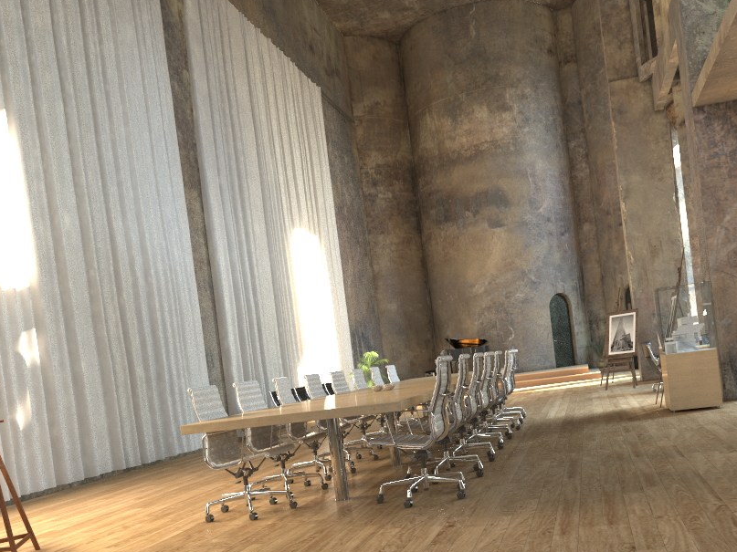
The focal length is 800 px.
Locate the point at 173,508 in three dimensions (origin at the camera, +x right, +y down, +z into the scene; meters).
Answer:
(-1.70, 2.01, 6.81)

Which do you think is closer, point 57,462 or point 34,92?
point 57,462

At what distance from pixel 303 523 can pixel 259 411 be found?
1.31 metres

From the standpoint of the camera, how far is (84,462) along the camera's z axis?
9865 millimetres

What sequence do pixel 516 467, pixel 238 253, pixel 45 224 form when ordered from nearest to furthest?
pixel 516 467, pixel 45 224, pixel 238 253

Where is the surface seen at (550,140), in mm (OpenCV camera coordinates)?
(5610, -4108, 25474)

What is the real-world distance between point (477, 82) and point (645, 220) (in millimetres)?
9459

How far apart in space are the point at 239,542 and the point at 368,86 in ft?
76.0

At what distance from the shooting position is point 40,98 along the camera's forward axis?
34.1 feet

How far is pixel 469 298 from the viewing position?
25.0 m

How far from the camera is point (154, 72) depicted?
13448mm

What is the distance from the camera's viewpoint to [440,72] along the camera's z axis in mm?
25803

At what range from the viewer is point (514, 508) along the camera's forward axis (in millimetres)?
4907

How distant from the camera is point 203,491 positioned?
775 cm

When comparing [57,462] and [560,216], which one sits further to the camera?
[560,216]

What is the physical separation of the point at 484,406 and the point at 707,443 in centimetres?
241

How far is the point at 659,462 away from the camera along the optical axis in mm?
6020

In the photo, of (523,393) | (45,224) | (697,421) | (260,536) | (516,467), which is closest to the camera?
(260,536)

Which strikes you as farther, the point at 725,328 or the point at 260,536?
the point at 725,328

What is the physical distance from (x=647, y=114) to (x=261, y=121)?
8216 millimetres

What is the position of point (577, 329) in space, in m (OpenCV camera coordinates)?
(6.54, 1.67, 24.95)

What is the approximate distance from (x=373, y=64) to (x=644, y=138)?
11624 millimetres

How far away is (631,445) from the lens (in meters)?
7.16
